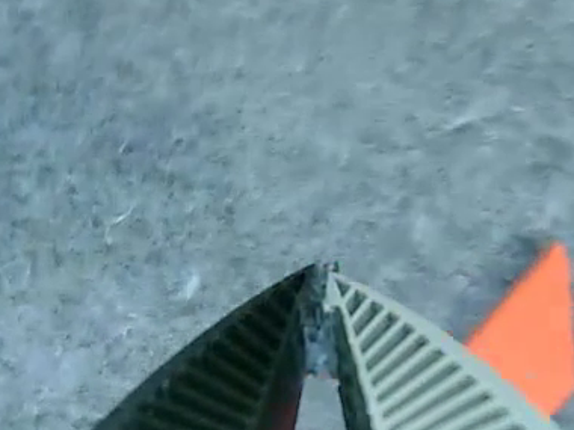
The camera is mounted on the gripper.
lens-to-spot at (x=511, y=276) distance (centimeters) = 16.8
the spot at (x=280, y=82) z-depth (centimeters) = 17.3
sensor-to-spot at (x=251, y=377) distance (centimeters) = 10.3
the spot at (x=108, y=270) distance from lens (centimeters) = 18.2
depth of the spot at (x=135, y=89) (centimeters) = 17.8
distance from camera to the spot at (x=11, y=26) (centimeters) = 18.2
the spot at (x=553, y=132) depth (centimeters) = 16.5
